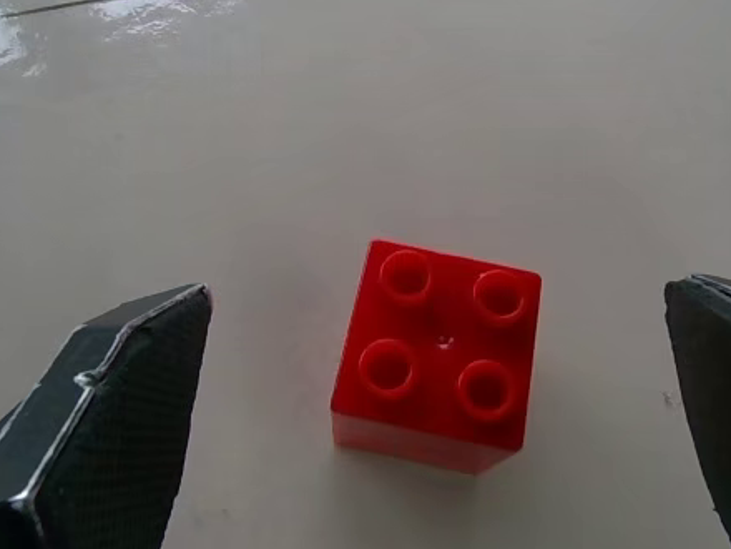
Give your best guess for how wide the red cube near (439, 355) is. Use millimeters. 31 millimeters
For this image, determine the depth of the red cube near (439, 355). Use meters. 0.108 meters
